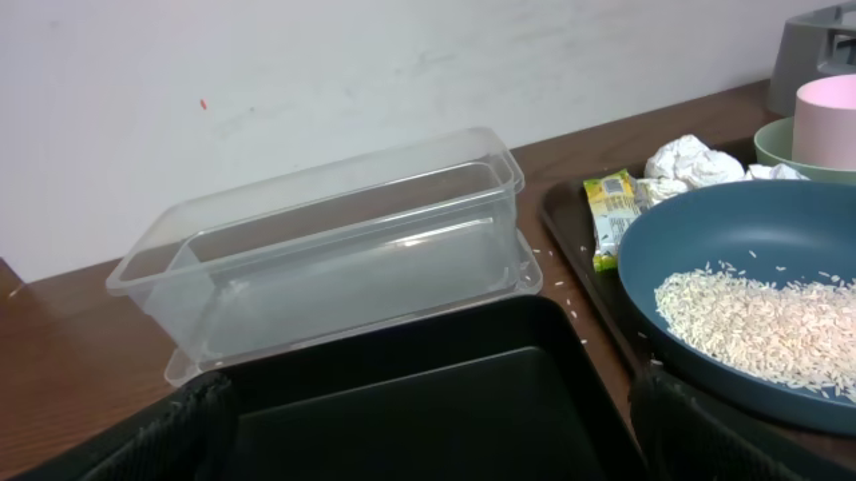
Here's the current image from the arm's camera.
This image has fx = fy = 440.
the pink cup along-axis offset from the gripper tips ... 25.8 cm
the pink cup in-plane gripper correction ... right 29.3 cm, up 1.4 cm
